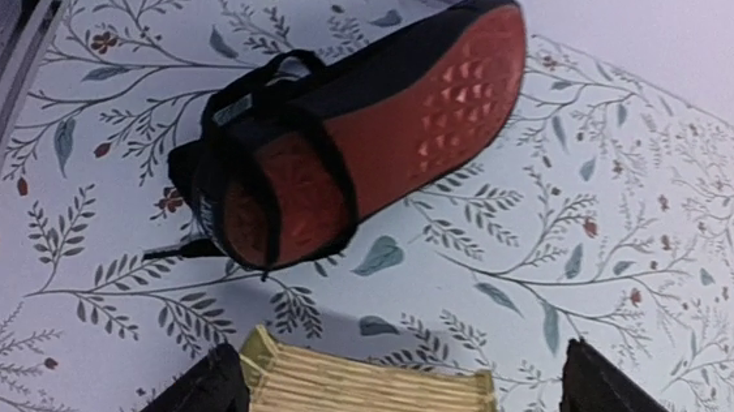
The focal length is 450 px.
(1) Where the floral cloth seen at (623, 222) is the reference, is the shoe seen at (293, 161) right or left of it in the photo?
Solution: left
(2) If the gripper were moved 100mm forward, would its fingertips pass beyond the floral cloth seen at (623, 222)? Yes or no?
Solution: no
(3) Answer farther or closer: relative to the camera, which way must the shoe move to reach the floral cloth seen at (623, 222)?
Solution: farther
